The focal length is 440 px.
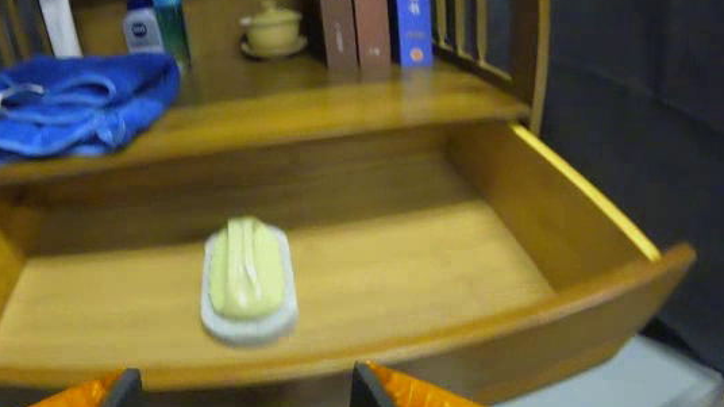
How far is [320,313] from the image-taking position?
0.332 meters

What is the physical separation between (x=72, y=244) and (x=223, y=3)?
423 mm

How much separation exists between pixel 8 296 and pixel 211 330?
0.216 meters

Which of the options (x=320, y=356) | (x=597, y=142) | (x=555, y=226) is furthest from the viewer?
(x=597, y=142)

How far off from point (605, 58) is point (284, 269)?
843mm

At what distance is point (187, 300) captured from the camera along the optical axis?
0.337 m

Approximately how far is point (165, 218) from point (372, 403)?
0.369 meters

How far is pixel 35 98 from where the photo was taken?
312 mm

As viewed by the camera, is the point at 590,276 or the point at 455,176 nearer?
the point at 590,276

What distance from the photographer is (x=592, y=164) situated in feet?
3.008

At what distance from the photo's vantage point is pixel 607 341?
0.251 metres

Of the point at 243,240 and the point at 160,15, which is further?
the point at 160,15

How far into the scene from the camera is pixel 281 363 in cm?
17.6

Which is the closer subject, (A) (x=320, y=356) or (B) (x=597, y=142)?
(A) (x=320, y=356)

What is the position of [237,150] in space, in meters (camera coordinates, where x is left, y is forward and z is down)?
(0.095, 0.330, -0.047)

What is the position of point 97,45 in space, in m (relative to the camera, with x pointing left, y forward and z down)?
(0.370, 0.520, -0.269)

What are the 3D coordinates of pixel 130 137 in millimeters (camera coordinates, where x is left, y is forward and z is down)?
(190, 328, -64)

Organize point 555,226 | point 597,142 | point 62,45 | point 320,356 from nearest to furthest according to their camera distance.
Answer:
point 320,356, point 555,226, point 62,45, point 597,142

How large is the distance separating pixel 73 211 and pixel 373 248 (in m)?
0.336

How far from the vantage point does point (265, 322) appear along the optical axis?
305mm

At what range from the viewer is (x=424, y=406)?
0.373 ft

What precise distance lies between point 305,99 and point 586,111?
2.449 ft

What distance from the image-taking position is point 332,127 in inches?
13.64
